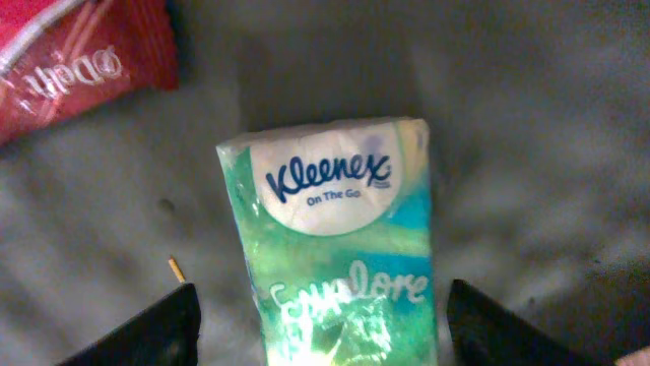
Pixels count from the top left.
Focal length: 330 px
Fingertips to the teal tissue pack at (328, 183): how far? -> Approx. 3.9 cm.
